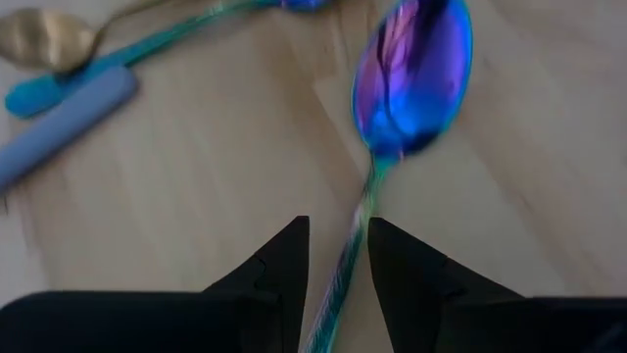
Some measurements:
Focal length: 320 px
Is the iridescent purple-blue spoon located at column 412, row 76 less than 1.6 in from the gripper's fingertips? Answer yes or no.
No
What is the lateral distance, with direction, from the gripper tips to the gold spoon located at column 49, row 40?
Left 13.6 cm
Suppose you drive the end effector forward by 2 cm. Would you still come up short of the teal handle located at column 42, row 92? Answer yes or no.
Yes
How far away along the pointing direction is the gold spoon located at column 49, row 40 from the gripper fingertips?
Roughly 6.4 cm
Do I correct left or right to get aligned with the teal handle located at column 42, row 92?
Left
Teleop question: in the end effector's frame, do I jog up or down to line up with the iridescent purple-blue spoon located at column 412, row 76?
Up
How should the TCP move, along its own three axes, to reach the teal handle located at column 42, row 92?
Left 14.4 cm; up 4.3 cm; forward 6.2 cm
